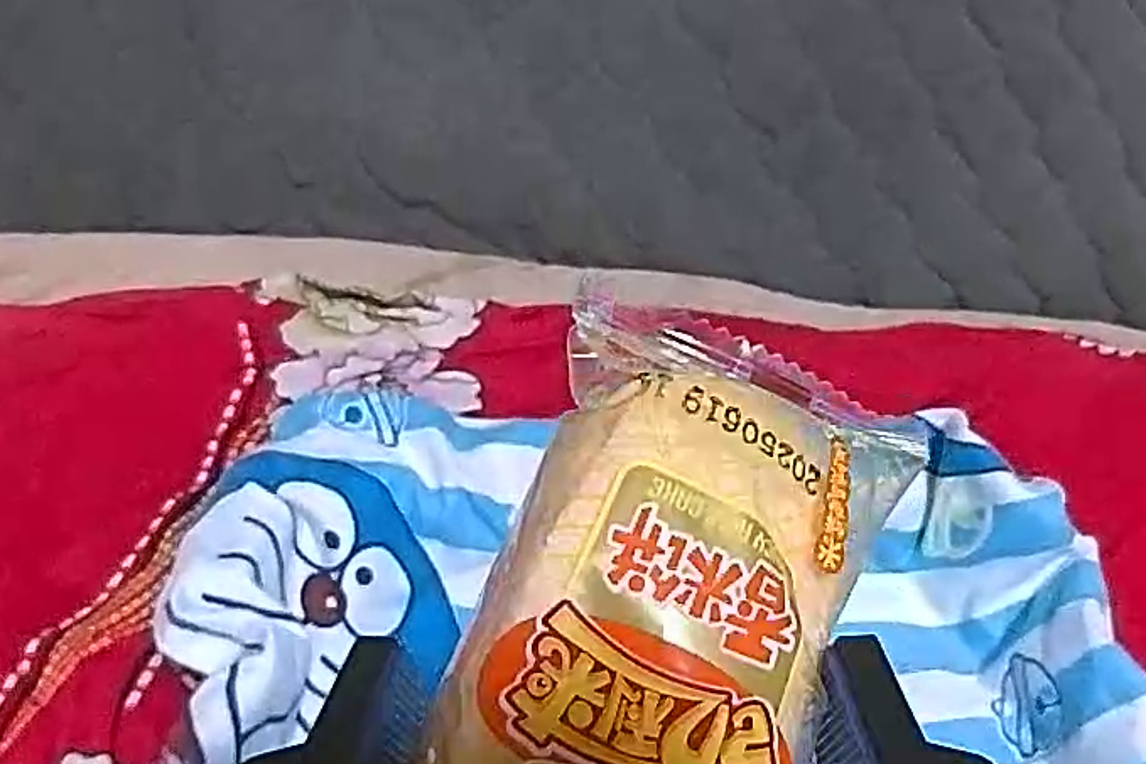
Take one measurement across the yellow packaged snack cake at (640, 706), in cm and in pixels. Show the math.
True size ≈ 3.8 cm
Endpoints: (450, 669), (806, 740)
Size in the image = sqrt((806 - 450)^2 + (740 - 669)^2) = 363 px
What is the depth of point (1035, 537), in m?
0.36
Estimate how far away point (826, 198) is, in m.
0.60
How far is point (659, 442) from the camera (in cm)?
11.6
